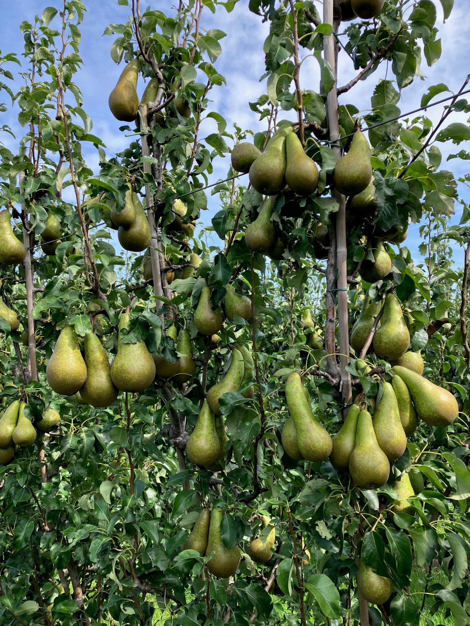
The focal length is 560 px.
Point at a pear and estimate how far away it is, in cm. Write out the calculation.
Pixel: (306, 422)
Edges: (289, 375), (320, 460)
Span in the image = sqrt((320 - 289)^2 + (460 - 375)^2) = 90 px
Real span ≈ 12.7 cm
Distance = focal length * real span / span in the image = 560 * 12.7 / 90 = 79.0 cm
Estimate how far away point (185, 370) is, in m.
1.043
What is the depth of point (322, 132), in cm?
89.9
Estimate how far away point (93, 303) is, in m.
1.028
